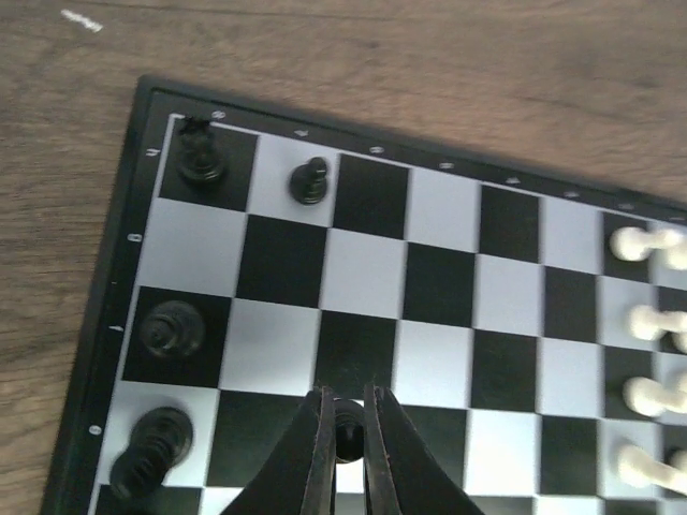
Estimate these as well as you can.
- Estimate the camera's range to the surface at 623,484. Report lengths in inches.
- 7.0 inches.
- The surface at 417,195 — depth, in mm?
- 175 millimeters.
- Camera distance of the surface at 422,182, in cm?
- 17.7 centimeters.
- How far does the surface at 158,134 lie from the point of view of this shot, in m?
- 0.152 meters.
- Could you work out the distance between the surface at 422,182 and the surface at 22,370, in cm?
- 16.4 centimeters.
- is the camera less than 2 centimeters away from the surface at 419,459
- No.
